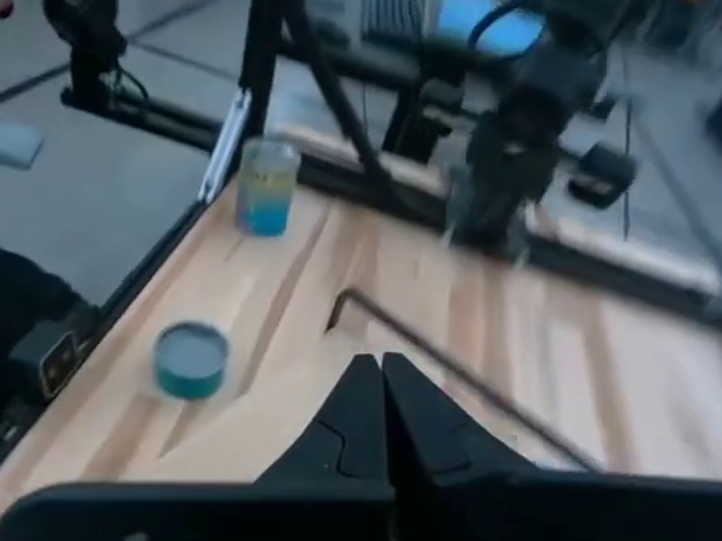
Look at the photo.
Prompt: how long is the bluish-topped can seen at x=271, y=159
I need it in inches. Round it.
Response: 5 in

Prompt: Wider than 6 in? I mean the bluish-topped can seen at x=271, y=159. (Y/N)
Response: N

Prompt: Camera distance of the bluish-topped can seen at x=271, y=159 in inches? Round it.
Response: 24 in

